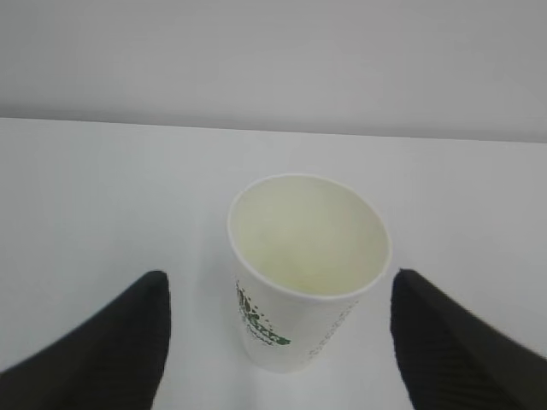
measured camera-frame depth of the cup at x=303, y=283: 30.2cm
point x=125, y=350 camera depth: 8.7cm
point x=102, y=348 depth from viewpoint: 7.8cm
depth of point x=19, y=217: 35.4cm
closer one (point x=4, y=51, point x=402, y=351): Point x=402, y=351
